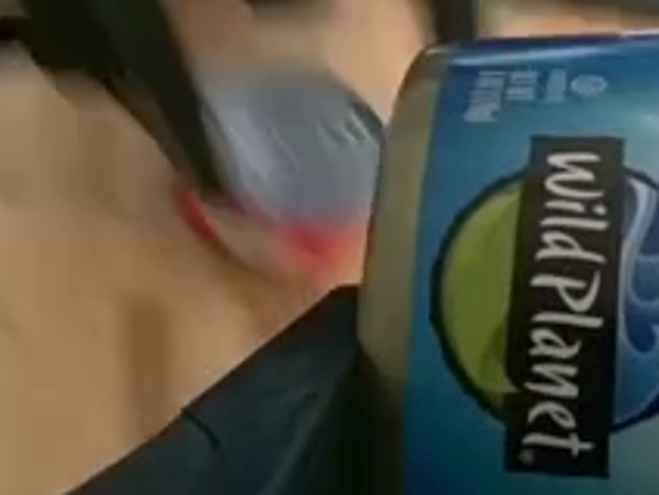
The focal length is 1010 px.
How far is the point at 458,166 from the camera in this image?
9.4 cm

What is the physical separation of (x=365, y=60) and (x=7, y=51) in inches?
10.61

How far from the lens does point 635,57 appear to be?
9.7cm

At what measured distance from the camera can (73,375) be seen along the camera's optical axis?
13.66 inches

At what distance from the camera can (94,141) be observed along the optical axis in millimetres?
411

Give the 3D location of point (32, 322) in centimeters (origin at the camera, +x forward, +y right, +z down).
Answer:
(35.4, -9.5, 2.3)

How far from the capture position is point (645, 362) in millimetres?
83

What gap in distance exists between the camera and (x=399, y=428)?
0.292ft

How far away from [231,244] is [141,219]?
0.035 meters

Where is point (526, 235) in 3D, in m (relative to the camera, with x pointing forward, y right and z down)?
(0.088, 0.018, -0.001)

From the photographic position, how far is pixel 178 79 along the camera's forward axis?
0.198 metres

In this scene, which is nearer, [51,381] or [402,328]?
[402,328]

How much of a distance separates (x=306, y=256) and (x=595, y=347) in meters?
0.307

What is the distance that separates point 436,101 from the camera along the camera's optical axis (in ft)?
0.325

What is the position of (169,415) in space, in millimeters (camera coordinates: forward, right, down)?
(349, -50, 54)

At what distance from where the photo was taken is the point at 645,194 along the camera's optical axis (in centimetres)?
8.7

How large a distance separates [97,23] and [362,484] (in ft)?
0.466

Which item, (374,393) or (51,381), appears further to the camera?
(51,381)

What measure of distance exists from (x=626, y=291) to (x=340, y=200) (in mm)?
305

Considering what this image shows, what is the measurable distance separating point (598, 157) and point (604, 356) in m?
0.018

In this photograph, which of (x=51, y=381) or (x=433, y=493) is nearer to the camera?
(x=433, y=493)
